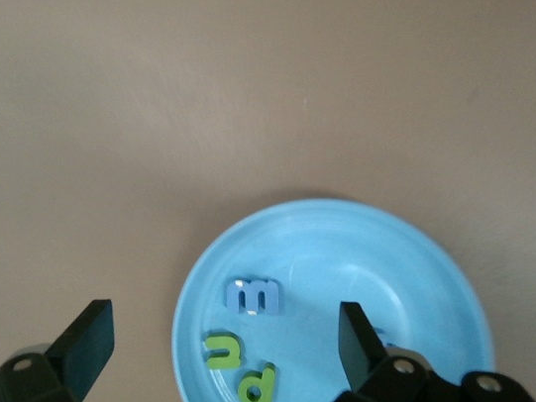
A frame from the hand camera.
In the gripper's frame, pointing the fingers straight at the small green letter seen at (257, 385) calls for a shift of 1.5cm right and 9.1cm down.
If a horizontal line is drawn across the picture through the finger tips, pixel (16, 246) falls above it.
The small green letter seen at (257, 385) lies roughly 13.1cm from the fingertips.
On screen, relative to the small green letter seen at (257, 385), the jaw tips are higher.
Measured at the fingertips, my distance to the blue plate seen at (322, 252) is 11.6cm.
